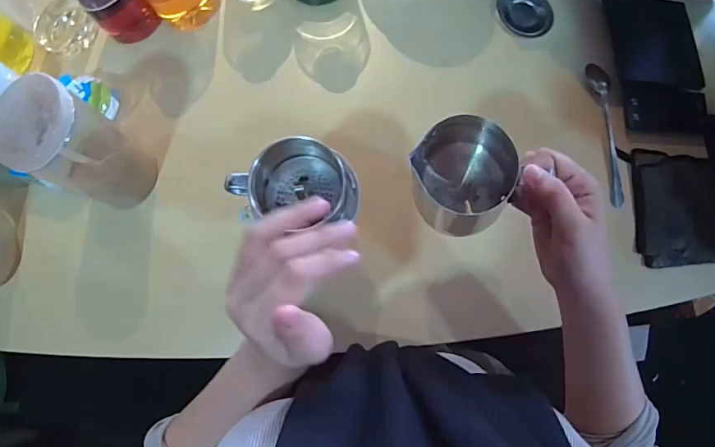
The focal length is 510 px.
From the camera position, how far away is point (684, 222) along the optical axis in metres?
0.515

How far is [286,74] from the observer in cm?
57.9

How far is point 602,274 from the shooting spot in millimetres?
342

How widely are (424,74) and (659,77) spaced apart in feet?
0.986

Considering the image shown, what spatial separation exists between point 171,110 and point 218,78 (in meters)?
0.070

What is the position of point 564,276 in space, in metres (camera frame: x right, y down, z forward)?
(0.153, 0.040, 0.348)

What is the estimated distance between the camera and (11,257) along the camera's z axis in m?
0.561

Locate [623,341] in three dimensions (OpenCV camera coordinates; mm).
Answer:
(221, 98, 369)

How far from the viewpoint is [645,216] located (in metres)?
0.523

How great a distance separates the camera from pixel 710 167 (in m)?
0.518

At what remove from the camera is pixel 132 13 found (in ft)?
1.863

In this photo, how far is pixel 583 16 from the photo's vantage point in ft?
1.835

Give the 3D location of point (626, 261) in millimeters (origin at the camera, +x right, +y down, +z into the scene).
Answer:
(310, 47, 520)

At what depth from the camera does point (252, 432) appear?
0.299m
